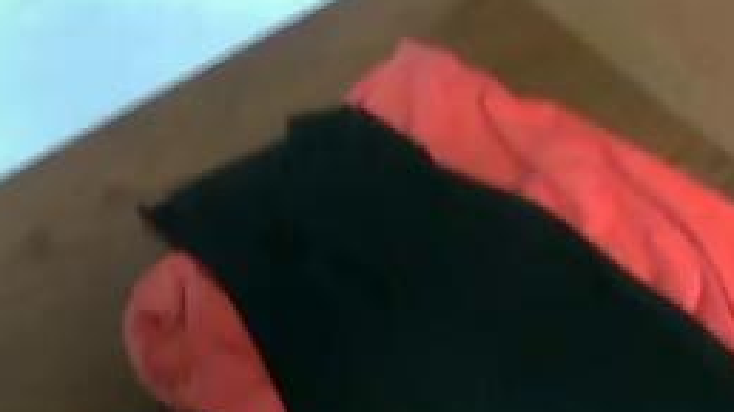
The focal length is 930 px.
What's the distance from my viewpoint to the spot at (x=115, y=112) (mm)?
750mm

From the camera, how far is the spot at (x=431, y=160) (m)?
0.691m

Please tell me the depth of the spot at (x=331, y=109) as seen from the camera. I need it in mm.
725mm

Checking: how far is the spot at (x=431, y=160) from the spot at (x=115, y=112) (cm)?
26.5cm

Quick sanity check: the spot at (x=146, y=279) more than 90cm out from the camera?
nope

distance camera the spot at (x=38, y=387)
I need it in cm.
62.5cm

